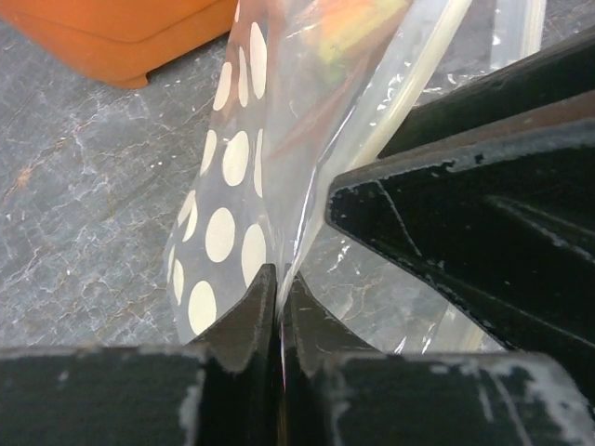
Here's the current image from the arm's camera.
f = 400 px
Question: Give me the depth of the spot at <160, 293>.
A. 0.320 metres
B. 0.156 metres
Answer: A. 0.320 metres

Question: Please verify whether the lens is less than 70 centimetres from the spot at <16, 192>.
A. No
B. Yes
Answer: B. Yes

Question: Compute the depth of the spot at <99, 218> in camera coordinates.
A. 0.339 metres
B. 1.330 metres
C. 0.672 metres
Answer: A. 0.339 metres

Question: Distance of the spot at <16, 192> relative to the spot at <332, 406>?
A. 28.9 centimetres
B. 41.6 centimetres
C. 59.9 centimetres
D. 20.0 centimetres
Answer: B. 41.6 centimetres

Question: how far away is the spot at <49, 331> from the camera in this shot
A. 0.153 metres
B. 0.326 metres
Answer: B. 0.326 metres

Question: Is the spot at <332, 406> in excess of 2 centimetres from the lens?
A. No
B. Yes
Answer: B. Yes

